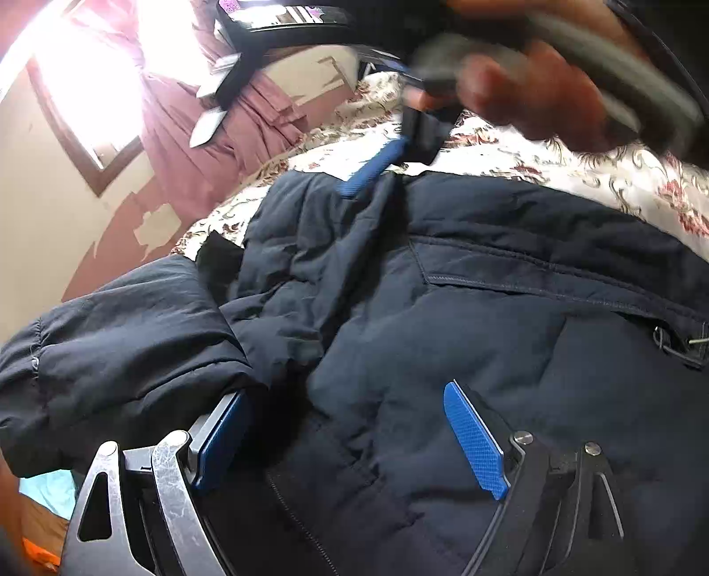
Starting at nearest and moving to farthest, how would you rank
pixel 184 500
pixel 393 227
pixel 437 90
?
1. pixel 184 500
2. pixel 437 90
3. pixel 393 227

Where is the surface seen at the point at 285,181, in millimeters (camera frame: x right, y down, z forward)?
(-100, -196, 379)

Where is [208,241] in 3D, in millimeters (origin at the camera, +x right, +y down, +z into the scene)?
(-240, -114, 405)

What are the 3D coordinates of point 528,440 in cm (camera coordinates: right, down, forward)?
(5.3, 3.9, 6.1)

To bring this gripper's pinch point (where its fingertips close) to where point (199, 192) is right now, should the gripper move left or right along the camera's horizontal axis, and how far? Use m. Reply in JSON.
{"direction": "left", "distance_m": 0.637}

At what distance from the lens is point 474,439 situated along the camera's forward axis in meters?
0.07

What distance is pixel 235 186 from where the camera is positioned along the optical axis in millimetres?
1009

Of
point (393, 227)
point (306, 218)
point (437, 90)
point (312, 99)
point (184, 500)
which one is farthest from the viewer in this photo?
point (312, 99)

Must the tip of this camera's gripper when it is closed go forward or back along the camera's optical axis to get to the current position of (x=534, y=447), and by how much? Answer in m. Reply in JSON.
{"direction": "back", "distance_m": 0.073}

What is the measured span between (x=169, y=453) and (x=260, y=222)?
38.3cm

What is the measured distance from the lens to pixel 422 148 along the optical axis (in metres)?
0.15

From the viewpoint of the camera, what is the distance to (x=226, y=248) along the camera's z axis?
1.350ft

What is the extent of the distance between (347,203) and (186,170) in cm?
101.8

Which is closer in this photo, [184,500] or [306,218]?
[184,500]

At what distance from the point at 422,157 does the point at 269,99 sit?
1144mm

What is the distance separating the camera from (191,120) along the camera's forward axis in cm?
76.7

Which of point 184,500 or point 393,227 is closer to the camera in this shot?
point 184,500

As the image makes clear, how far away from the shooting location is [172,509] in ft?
0.13

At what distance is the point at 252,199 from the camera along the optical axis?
735mm

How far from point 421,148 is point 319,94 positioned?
1.27 meters

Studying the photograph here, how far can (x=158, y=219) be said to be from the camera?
93.3 cm

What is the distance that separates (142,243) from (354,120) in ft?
3.52

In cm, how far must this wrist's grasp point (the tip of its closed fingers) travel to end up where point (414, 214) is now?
16.2

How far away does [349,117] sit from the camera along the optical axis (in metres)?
0.96

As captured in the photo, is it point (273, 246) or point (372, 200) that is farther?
point (273, 246)

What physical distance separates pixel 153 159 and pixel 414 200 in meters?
1.17

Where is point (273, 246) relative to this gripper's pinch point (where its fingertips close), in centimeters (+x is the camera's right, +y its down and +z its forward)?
(-10.3, -12.0, 22.0)
